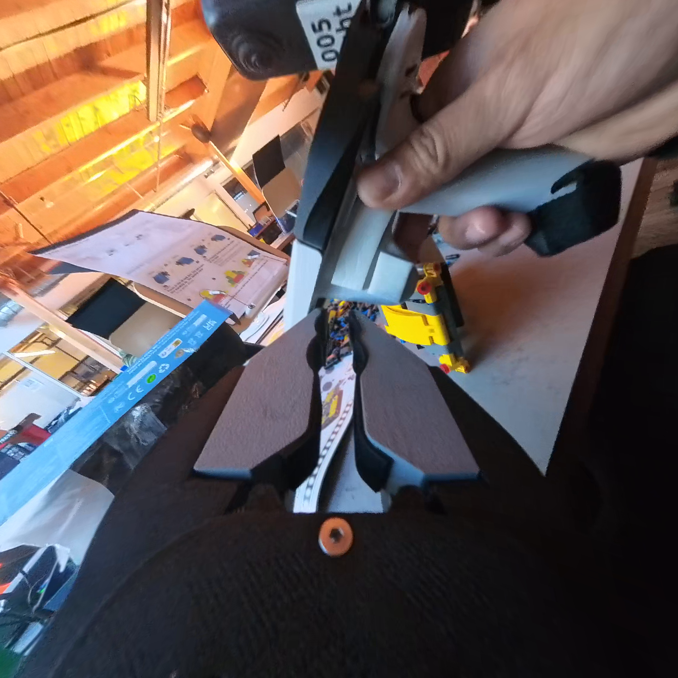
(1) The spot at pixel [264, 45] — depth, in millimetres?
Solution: approximately 140 mm
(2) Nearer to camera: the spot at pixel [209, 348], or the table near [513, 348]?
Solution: the table near [513, 348]
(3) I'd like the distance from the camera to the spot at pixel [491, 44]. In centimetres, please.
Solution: approximately 9.8 cm
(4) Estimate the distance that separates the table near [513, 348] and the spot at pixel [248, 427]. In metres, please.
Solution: approximately 0.194 m
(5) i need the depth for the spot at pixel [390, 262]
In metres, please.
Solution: approximately 0.128 m
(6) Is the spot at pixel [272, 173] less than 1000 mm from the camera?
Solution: nope
